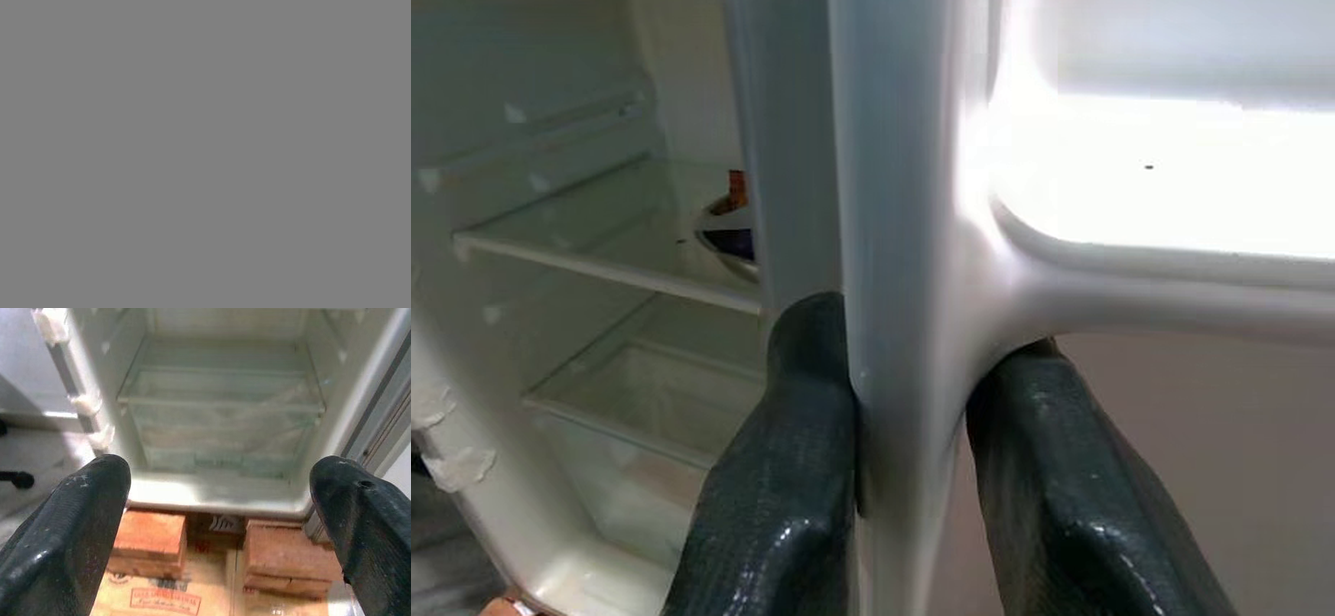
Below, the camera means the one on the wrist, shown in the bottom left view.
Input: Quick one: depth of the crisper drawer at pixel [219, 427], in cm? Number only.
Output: 58.0
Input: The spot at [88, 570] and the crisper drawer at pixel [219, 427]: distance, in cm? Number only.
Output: 52.4
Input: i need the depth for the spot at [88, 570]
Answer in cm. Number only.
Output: 6.8
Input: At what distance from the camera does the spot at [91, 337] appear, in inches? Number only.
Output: 16.3
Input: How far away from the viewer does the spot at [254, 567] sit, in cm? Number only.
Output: 63.3
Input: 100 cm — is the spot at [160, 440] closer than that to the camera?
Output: Yes
